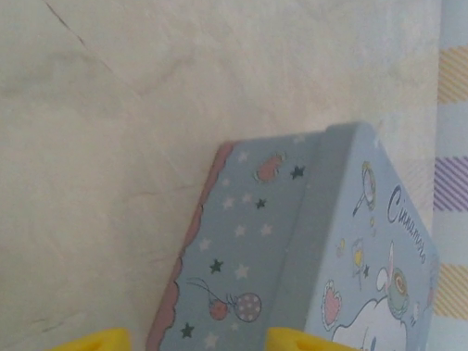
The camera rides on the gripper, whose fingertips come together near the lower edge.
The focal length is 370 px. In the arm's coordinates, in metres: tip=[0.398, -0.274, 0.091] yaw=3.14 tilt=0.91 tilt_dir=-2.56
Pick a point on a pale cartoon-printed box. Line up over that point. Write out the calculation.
Pale cartoon-printed box: pixel (308, 240)
Where the gripper would land: (65, 301)
Error right in the image ≈ 0.060 m
Error up in the image ≈ 0.023 m
Image right, in the arm's axes = (cos(yaw), sin(yaw)) = (cos(3.14), sin(3.14)) = (-1.000, 0.002)
Image up, in the arm's axes = (-sin(yaw), cos(yaw)) = (-0.002, -1.000)
Move = error right × image right + error up × image up = 0.060 × (-1.000, 0.002) + 0.023 × (-0.002, -1.000) = (-0.060, -0.023) m
Target = tip + move = (0.398, -0.274) + (-0.060, -0.023) = (0.338, -0.297) m
Length of the move = √((-0.060)² + (-0.023)²) = 0.064 m
Already lined up (within 0.02 m)? 0.064 ≥ 0.02, so no
